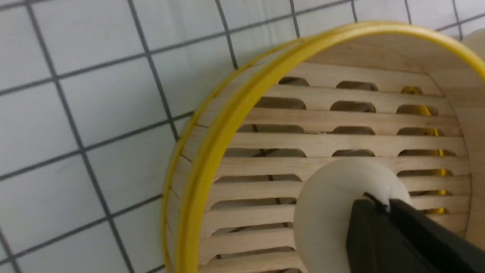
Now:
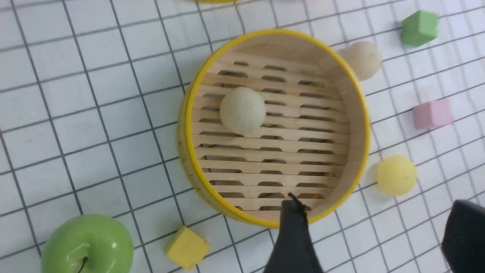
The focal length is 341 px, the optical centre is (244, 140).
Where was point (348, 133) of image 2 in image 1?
[469, 194]
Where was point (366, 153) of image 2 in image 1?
out of view
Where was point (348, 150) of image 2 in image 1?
[465, 223]
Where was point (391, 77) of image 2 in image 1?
out of view
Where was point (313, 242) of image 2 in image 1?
on the gripper
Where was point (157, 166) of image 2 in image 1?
out of view
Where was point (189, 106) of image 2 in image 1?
[193, 222]
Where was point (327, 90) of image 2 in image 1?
[441, 119]
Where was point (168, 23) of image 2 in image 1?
out of view
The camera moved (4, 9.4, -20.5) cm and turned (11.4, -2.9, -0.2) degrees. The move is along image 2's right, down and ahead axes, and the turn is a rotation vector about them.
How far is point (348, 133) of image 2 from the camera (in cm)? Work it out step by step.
Match in image 1: (469, 194)
Lens distortion: small
Without the rotation = (469, 194) rotated by (-11.4, 2.9, 0.2) degrees = (508, 271)
Shift in x = 508 - 348 = 160 px
Pixels from centre = 508 - 244 = 264 px
Depth = (focal length · move right - pixels from centre · move ahead) / shift = (341 · 4 - 264 · (-20.5)) / 160 = (1364 - (-5412)) / 160 = 6776 / 160 = 42.4 cm
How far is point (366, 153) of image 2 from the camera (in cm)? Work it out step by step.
Match in image 1: out of view, so can't triangulate
Depth ≈ 40.1 cm
